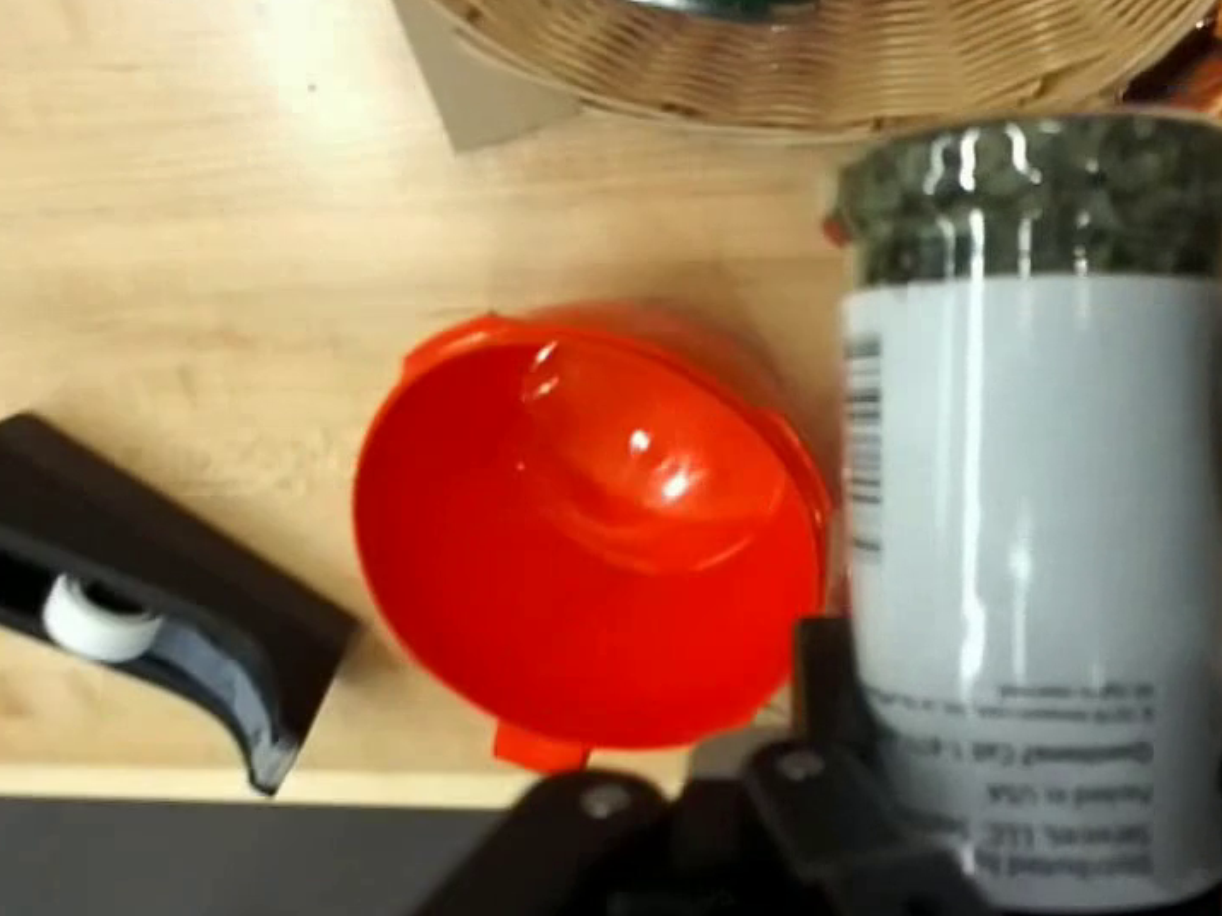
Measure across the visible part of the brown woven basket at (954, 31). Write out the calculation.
True size ≈ 17.0 cm
Edges: (464, 43), (1173, 43)
Size in pixels = 1173 − 464 = 709 px
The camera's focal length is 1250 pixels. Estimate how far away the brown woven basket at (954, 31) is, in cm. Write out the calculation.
Depth = focal length × true size / size in pixels = 1250 × 17.0 / 709 = 30.0 cm
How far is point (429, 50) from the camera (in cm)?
36.3
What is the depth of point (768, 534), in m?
0.419
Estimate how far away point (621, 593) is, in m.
0.434
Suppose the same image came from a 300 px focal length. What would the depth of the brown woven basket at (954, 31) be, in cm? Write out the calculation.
Depth = focal length × true size / size in pixels = 300 × 17.0 / 709 = 7.2 cm
